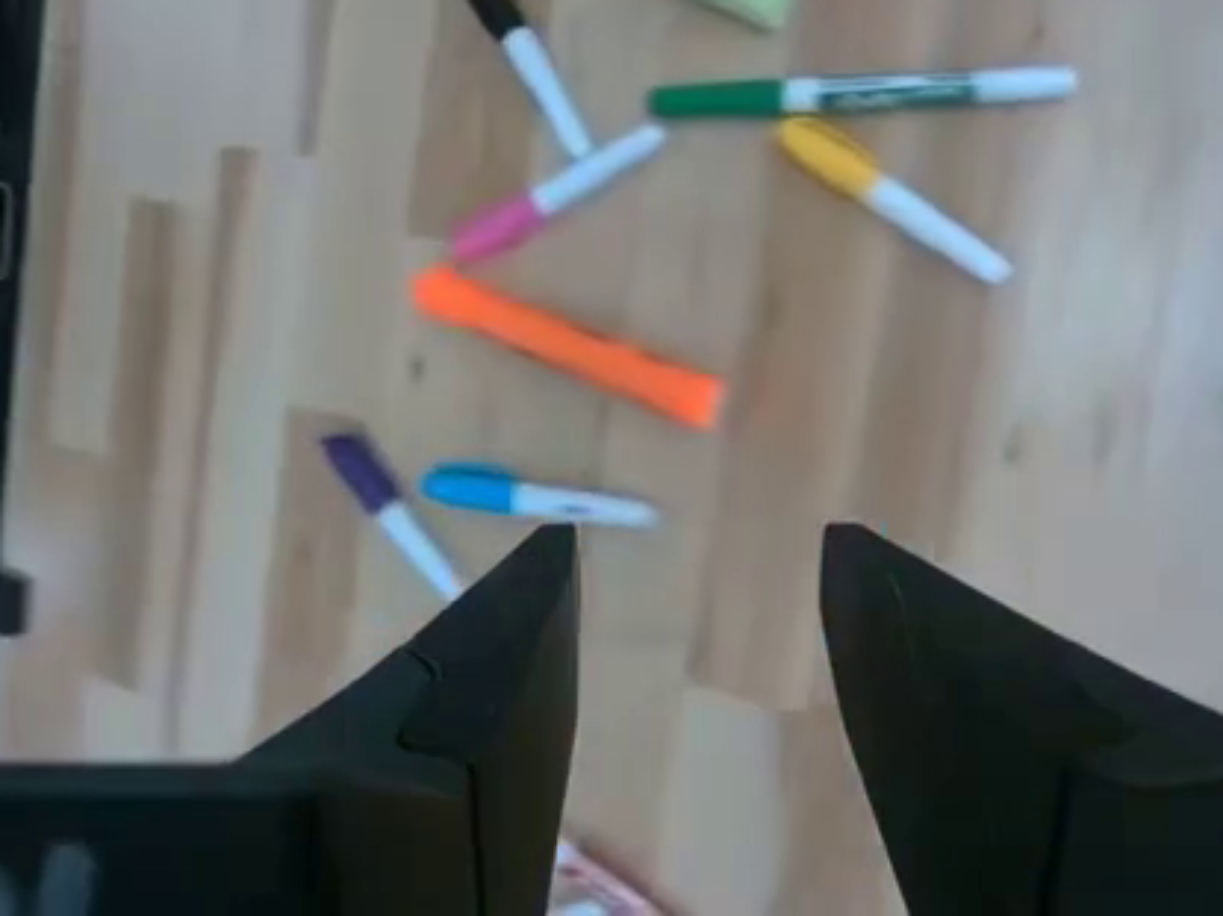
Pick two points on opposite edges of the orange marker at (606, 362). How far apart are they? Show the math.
Physical size ≈ 12.1 cm
Edge pixels: (413, 283), (718, 408)
Size in the image = √((718 − 413)² + (408 − 283)²) = 330 px
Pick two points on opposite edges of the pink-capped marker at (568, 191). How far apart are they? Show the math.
Physical size ≈ 8.7 cm
Edge pixels: (456, 253), (665, 139)
Size in the image = √((665 − 456)² + (253 − 139)²) = 238 px
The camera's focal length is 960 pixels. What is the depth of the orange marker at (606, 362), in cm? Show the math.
Depth = focal length × physical size ÷ size in the image = 960 × 12.1 ÷ 330 = 35.2 cm
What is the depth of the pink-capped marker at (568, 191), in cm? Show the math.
Depth = focal length × physical size ÷ size in the image = 960 × 8.7 ÷ 238 = 35.1 cm
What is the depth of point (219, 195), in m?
0.390
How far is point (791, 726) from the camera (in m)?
0.336
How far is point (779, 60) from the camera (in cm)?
32.5
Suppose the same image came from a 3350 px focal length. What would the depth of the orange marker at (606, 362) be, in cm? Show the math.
Depth = focal length × physical size ÷ size in the image = 3350 × 12.1 ÷ 330 = 122.8 cm
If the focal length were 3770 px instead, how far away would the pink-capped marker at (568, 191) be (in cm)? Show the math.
Depth = focal length × physical size ÷ size in the image = 3770 × 8.7 ÷ 238 = 137.8 cm
